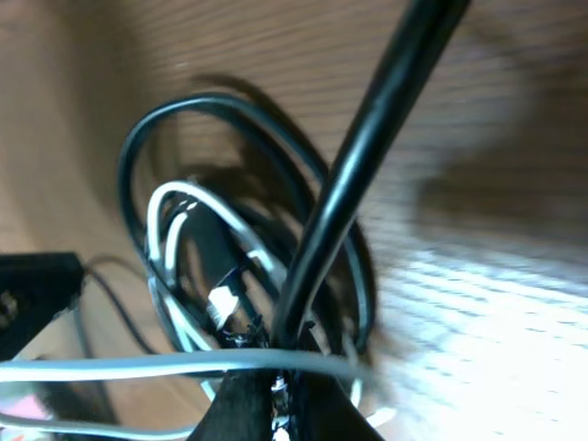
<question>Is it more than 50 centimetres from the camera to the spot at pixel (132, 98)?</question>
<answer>no</answer>
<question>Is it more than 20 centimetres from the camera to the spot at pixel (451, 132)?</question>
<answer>no</answer>
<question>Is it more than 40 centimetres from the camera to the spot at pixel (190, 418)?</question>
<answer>no</answer>
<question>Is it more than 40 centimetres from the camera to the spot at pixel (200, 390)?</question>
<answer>no</answer>
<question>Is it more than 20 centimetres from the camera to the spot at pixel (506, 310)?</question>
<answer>no</answer>
